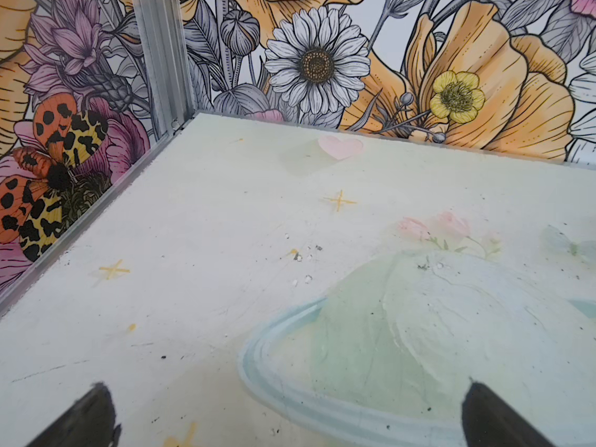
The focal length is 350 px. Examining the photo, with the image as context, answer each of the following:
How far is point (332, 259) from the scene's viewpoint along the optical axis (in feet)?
0.949

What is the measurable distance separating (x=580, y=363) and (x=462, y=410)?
0.186 m

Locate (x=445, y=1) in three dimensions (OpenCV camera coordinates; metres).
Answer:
(0.154, -0.219, 0.365)

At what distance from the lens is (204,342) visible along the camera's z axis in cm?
23.3

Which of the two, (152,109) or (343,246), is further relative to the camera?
(152,109)

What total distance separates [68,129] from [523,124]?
0.502 meters

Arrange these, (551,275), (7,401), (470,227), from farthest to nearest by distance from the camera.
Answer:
(470,227) > (551,275) > (7,401)

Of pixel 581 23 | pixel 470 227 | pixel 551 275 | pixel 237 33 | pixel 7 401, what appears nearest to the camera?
pixel 7 401

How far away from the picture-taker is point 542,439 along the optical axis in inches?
2.96

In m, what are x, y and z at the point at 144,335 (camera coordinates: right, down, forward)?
(-0.102, 0.068, 0.235)

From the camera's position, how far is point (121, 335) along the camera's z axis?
0.770 feet

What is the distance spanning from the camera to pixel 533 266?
28.8 centimetres

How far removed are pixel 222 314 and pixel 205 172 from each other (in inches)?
6.79

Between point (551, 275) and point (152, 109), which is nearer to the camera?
point (551, 275)

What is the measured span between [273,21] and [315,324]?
345 mm

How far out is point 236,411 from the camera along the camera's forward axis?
20.3 cm

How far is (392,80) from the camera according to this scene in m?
0.427

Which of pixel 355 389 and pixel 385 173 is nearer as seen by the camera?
pixel 355 389

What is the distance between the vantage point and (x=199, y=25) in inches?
17.44

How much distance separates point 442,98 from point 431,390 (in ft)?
1.077

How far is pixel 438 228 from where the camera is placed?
317mm

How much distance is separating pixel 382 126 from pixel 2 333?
1.398 ft

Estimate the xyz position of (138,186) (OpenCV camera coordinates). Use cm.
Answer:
(-15.9, -3.5, 35.0)
